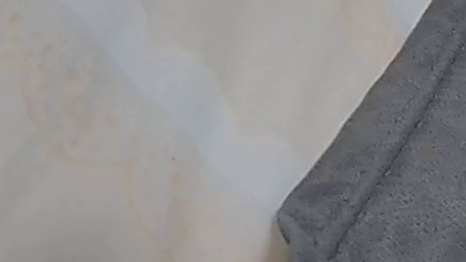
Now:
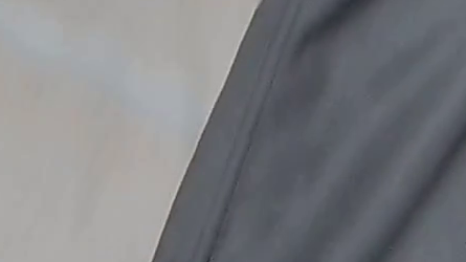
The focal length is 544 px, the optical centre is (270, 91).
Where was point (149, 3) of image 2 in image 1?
out of view
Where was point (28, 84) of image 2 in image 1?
out of view
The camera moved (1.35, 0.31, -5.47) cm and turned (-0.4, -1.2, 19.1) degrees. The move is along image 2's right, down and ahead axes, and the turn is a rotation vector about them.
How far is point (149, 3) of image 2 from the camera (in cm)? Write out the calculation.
Match in image 1: out of view, so can't triangulate
Estimated depth ≈ 18.5 cm
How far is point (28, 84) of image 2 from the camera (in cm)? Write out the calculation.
Match in image 1: out of view, so can't triangulate
Estimated depth ≈ 15.8 cm
